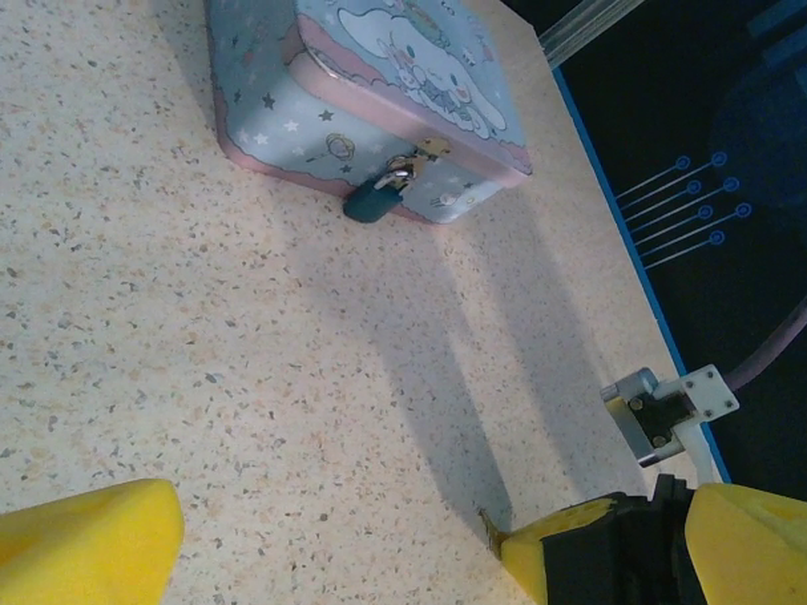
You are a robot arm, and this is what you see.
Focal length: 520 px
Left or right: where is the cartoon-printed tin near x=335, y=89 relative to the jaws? In the photo, the cartoon-printed tin is found to the left of the gripper.
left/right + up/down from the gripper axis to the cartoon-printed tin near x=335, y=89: The sideways and vertical offset from the gripper's axis to the cartoon-printed tin near x=335, y=89 is 4.2 cm left and 6.0 cm up.
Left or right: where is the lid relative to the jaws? In the photo, the lid is found to the left of the gripper.
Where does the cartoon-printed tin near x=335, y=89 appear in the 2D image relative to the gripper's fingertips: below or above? The cartoon-printed tin near x=335, y=89 appears above the gripper's fingertips in the 2D image.
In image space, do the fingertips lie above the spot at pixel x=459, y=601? Yes.
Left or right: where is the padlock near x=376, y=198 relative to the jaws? In the photo, the padlock near x=376, y=198 is found to the left of the gripper.
